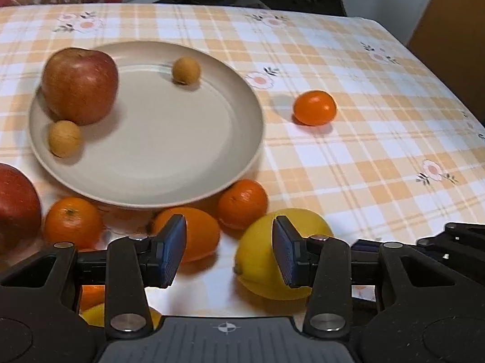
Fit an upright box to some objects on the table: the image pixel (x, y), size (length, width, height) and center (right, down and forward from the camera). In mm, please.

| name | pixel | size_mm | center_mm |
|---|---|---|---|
| yellow round fruit | [65, 137] | [24, 22, 29] | [-131, -24, 228] |

